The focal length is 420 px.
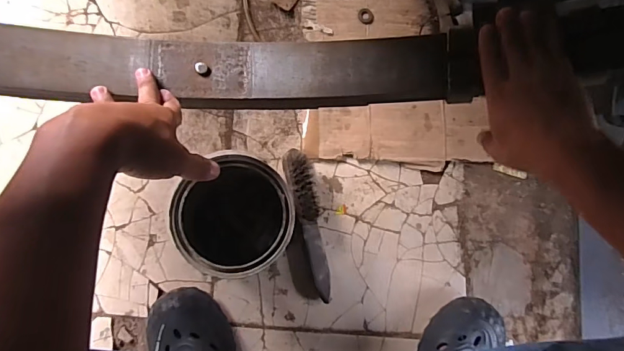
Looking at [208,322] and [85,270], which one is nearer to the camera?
[85,270]

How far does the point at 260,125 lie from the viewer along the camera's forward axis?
69.7 centimetres

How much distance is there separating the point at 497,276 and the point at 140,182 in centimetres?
59.8

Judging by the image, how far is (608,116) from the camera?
580 millimetres

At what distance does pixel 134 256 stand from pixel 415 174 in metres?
0.470

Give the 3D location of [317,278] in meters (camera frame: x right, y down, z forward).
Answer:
(0.009, 0.156, 0.640)

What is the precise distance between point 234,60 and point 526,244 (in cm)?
56.6

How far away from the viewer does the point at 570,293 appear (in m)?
0.693

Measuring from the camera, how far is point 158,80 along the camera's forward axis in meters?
0.426

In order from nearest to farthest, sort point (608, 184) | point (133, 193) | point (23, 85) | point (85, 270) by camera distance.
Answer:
point (85, 270)
point (608, 184)
point (23, 85)
point (133, 193)

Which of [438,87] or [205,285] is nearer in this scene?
[438,87]

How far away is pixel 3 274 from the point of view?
21.8 centimetres

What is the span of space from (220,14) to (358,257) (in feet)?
1.525

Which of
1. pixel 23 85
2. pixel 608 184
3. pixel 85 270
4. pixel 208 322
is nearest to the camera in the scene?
pixel 85 270

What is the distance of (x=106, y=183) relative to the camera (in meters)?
0.272

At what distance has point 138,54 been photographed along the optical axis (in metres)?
0.427

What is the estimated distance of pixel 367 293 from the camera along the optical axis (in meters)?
0.661

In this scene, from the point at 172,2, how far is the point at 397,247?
0.552 m

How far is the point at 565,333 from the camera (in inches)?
26.83

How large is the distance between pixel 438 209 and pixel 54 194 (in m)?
0.592

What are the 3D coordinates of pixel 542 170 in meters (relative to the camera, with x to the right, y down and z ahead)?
(0.187, -0.004, 0.342)

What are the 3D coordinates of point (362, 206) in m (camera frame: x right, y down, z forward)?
(0.083, 0.050, 0.690)
